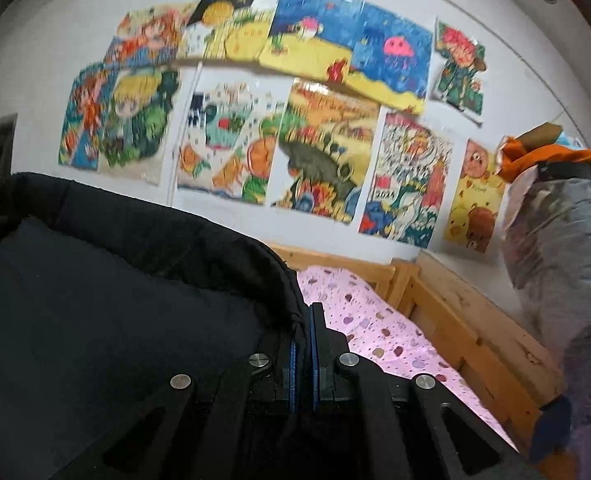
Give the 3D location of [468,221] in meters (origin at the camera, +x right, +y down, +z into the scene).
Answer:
(0.609, -0.068, 0.739)

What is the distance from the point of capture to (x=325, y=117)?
2.057ft

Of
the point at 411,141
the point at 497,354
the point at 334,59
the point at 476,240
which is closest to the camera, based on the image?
the point at 497,354

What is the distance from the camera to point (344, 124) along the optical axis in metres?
0.635

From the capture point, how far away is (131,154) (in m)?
0.614

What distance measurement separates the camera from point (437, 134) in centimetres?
65.0

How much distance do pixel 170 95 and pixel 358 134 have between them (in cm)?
55.4

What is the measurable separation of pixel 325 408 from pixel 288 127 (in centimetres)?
66.9

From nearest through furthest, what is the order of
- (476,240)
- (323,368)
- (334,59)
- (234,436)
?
(234,436) → (323,368) → (334,59) → (476,240)

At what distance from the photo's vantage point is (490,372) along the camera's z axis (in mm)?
311

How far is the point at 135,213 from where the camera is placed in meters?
0.175

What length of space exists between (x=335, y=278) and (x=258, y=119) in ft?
1.497

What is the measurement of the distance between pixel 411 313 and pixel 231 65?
2.868 feet

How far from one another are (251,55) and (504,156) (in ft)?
2.219

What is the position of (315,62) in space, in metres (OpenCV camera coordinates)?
(0.053, -0.489, 0.571)

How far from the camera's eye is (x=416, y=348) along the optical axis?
0.348 m

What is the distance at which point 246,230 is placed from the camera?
2.316 feet

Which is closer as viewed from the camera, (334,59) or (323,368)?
(323,368)

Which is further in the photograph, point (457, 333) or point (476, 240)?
point (476, 240)

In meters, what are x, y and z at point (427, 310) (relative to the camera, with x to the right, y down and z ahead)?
(0.339, 0.179, 0.566)

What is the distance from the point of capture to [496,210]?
733mm

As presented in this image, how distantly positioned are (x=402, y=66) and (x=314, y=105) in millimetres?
313

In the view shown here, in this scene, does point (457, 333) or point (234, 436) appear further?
point (457, 333)
